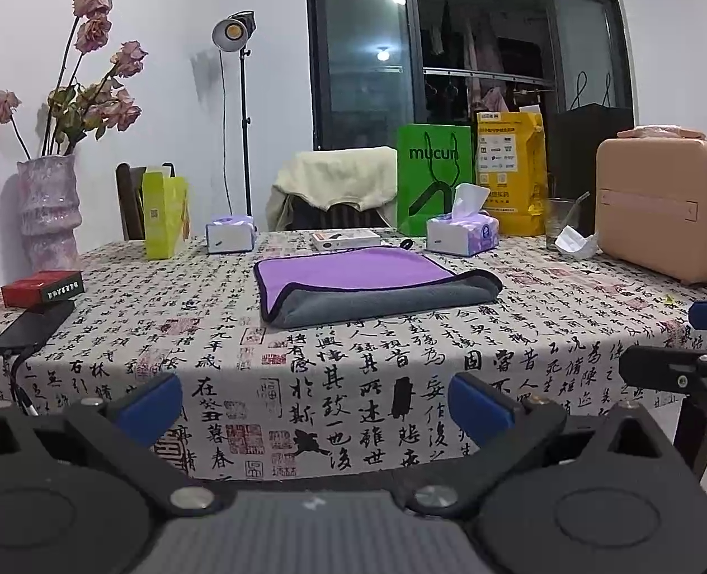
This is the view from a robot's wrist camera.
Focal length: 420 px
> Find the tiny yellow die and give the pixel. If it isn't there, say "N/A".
N/A
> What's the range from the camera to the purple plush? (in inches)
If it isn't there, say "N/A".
N/A
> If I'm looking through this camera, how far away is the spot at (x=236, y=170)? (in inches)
about 82.8 inches
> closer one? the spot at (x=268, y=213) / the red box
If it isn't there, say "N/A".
the red box
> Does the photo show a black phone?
yes
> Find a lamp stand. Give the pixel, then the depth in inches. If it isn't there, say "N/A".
(x=245, y=119), 80.3 inches
